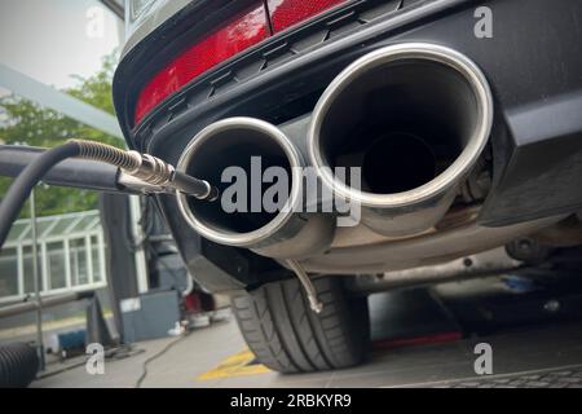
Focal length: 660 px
**Question:** How wide does the hand have to open to take the spring coil on probe?
**Answer:** 1.5 centimetres

**Question:** Please determine how far apart the spring coil on probe at x=107, y=154 and the red taillight at x=203, y=58 are.
**Answer:** 24.0 centimetres

**Question:** Is the car rear tire or the red taillight at x=203, y=58 the nearer one?
**Answer:** The red taillight

